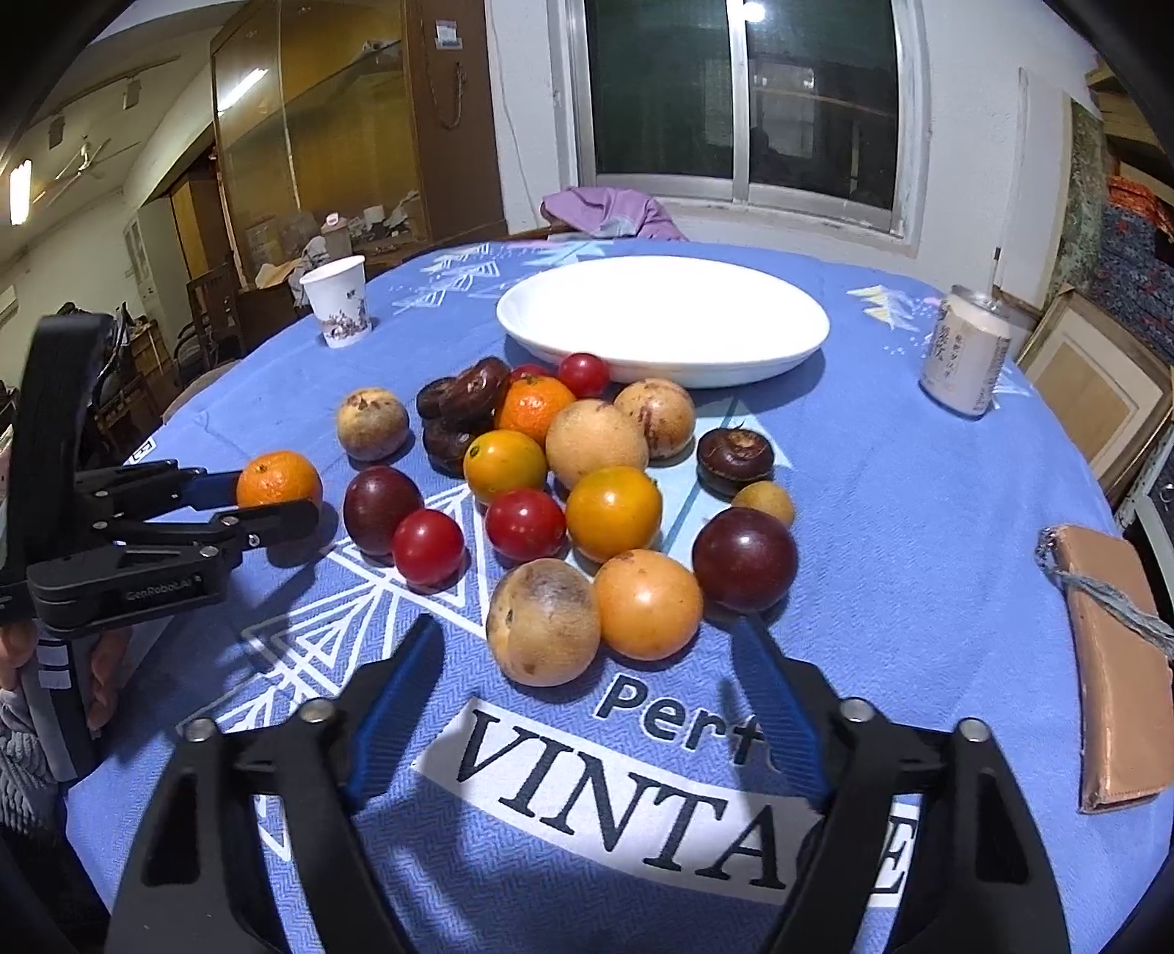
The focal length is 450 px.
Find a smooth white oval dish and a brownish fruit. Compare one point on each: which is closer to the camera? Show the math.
Smooth white oval dish: at (695, 323), depth ≈ 35.0 cm
Brownish fruit: at (544, 610), depth ≈ 12.6 cm
Depths: 12.6 < 35.0
Closer: brownish fruit
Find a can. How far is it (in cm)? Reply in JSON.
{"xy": [963, 376], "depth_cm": 23.6}
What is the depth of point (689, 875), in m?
0.091
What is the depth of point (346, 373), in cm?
34.8
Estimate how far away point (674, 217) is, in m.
1.230
